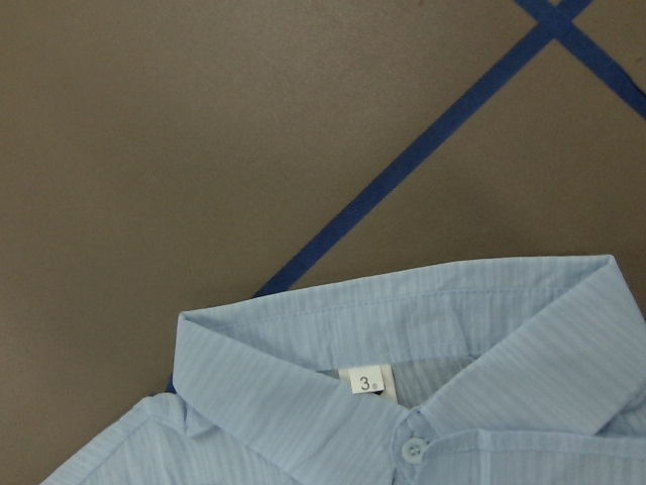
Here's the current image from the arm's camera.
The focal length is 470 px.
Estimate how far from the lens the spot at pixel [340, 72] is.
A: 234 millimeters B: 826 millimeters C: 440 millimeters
A
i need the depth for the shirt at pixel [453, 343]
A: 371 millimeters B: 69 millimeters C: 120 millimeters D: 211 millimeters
D
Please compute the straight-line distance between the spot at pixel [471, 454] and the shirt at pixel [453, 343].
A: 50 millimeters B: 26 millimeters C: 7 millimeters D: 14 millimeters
A
